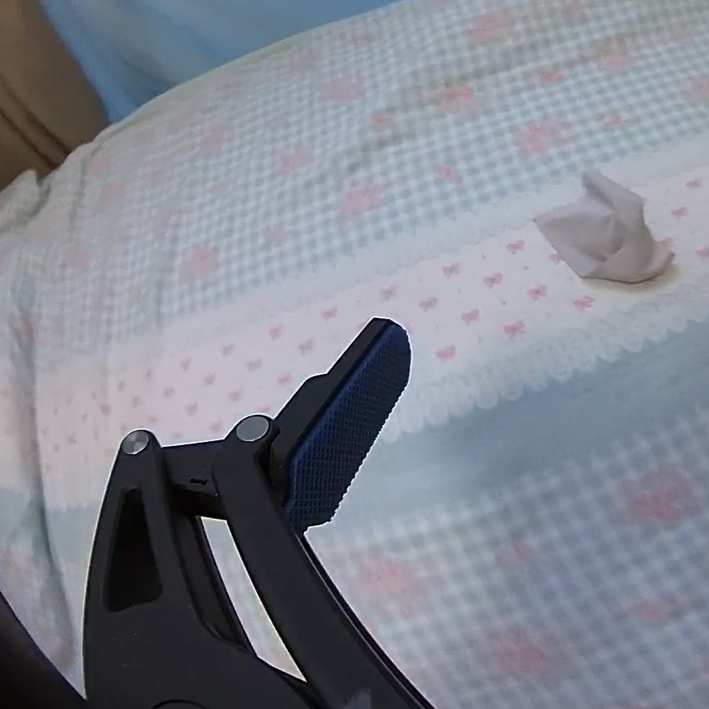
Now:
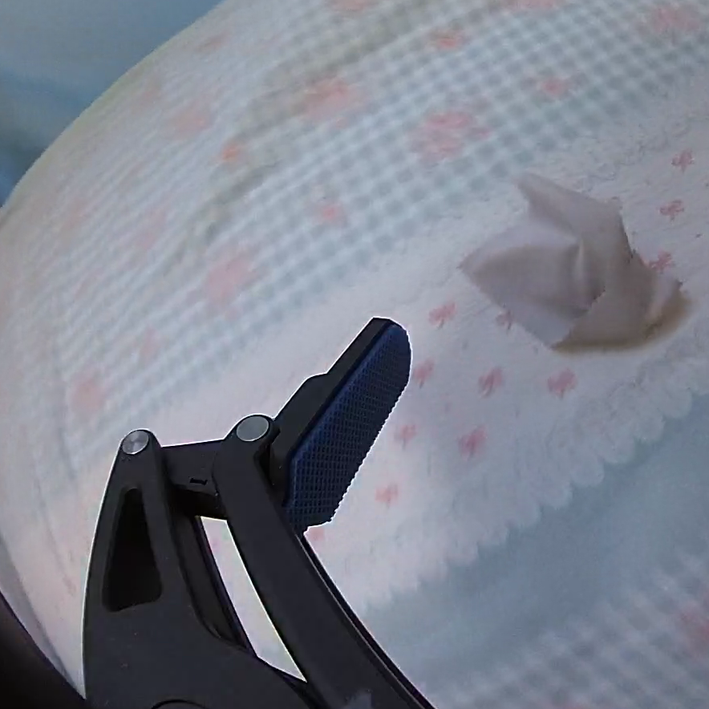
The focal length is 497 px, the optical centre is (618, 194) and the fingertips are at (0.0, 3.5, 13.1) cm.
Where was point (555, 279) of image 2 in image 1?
[593, 235]
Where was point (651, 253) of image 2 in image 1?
[659, 236]
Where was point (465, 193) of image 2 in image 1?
[545, 177]
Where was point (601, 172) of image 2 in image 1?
[637, 181]
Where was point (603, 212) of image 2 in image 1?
[633, 200]
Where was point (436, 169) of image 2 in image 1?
[528, 159]
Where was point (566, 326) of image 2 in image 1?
[593, 265]
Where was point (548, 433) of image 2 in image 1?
[566, 332]
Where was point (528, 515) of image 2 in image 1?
[539, 383]
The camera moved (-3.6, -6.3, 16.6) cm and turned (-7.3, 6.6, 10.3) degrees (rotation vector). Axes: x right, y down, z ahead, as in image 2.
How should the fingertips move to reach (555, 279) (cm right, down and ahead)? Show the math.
Match in image 1: (593, 235)
Lens distortion: small
Without the rotation = (593, 235) rotated by (7.3, -6.6, -10.3) degrees = (538, 181)
Shift in y = 181 − 279 = -98 px
Pixels from centre = 181 − 194 = -13 px
Depth = (focal length × move down − pixels from centre × move ahead) ÷ shift = (497 × (-6.3) − (-13) × 16.6) ÷ (-98) = (-3131.1 − (-215.8)) ÷ (-98) = -2915.3 ÷ (-98) = 29.7 cm
Right of the camera = (x − centre x) × depth ÷ focal length = (555 − 618) × 29.7 ÷ 497 = -3.8 cm
Down from the camera = (y − centre y) × depth ÷ focal length = (279 − 194) × 29.7 ÷ 497 = 5.1 cm
Offset = (right, down, depth) − fingertips = (-3.8, 5.1, 29.7) − (0.0, 3.5, 13.1) = (-3.8, 1.6, 16.6) cm
Would closing now pinch that exact spot? no
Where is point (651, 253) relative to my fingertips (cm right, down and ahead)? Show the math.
Match in image 1: (659, 236)
Lens distortion: small
Without the rotation = (659, 236) rotated by (7.3, -6.6, -10.3) degrees = (603, 170)
Shift in y = 170 − 253 = -83 px
Pixels from centre = 170 − 194 = -24 px
Depth = (focal length × move down − pixels from centre × move ahead) ÷ shift = (497 × (-6.3) − (-24) × 16.6) ÷ (-83) = (-3131.1 − (-398.4)) ÷ (-83) = -2732.7 ÷ (-83) = 32.9 cm
Right of the camera = (x − centre x) × depth ÷ focal length = (651 − 618) × 32.9 ÷ 497 = 2.2 cm
Down from the camera = (y − centre y) × depth ÷ focal length = (253 − 194) × 32.9 ÷ 497 = 3.9 cm
Offset = (right, down, depth) − fingertips = (2.2, 3.9, 32.9) − (0.0, 3.5, 13.1) = (2.2, 0.4, 19.8) cm
Would closing now pinch that exact spot? no
